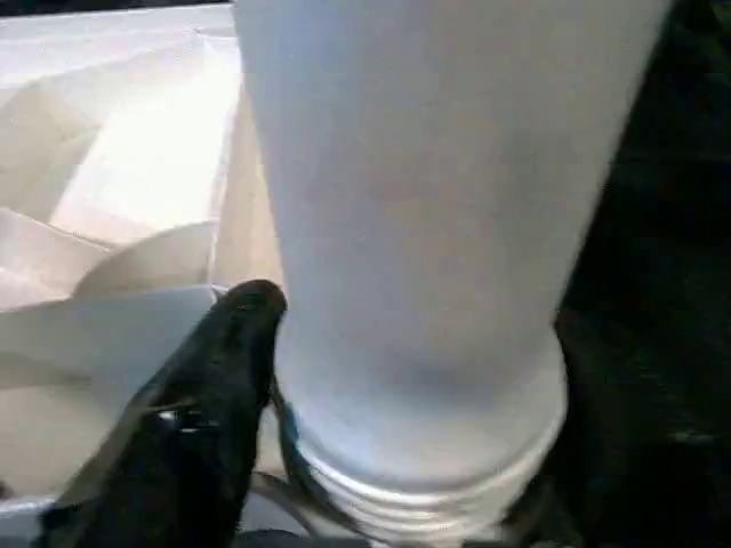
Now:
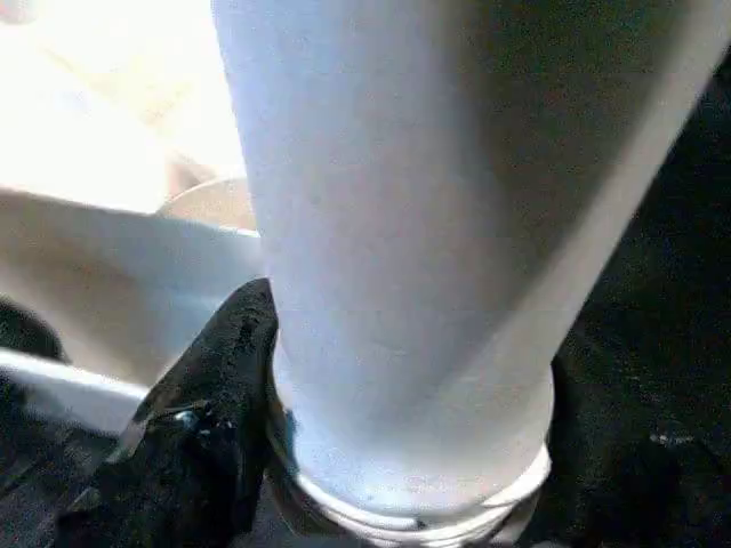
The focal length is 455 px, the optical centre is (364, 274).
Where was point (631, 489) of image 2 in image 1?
on the gripper
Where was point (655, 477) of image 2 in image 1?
on the gripper
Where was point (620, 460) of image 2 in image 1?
on the gripper
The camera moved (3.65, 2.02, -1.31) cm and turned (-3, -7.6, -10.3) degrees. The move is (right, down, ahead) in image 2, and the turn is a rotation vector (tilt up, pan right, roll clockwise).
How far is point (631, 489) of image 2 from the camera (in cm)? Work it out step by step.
Same point in image 1: it moves with the camera, so can't triangulate
Estimated depth ≈ 7.1 cm
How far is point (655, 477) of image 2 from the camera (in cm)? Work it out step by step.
Same point in image 1: it moves with the camera, so can't triangulate
Estimated depth ≈ 6.9 cm
